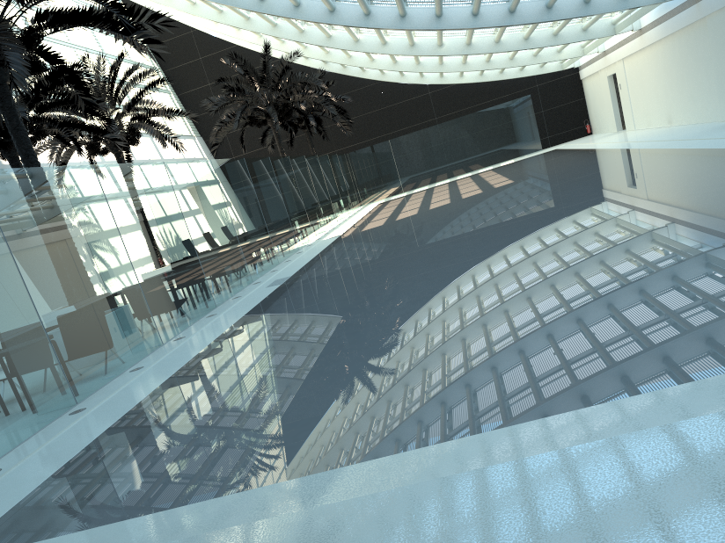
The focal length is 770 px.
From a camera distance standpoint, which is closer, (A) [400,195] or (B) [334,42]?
(B) [334,42]

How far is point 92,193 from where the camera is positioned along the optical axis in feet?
35.4

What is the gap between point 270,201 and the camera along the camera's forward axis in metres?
20.9

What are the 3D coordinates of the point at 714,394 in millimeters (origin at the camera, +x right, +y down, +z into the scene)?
(1722, 595, 3692)

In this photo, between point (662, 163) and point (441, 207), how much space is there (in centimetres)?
782

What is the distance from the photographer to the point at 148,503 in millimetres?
4642

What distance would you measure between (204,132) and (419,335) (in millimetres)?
36930

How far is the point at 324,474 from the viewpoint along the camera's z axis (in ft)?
13.9

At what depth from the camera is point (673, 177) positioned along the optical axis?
13050 millimetres

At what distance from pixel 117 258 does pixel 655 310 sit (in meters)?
7.66

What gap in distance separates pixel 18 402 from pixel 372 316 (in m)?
3.81

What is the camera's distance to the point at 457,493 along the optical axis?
11.0 feet

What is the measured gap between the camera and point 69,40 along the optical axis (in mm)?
32041

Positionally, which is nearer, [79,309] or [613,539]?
[613,539]

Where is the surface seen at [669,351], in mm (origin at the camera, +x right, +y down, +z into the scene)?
(1839, 472, 4583)

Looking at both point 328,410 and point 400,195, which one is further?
point 400,195

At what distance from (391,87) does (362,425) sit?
37.3 metres

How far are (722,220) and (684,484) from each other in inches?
236

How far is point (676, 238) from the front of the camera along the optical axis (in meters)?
7.92

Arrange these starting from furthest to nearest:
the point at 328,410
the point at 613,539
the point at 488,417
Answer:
1. the point at 328,410
2. the point at 488,417
3. the point at 613,539

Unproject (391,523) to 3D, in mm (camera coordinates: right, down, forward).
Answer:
(126, 1102, 3254)

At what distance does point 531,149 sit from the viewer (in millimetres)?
39317

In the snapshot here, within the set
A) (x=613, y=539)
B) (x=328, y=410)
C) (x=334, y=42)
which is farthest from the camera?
(x=334, y=42)
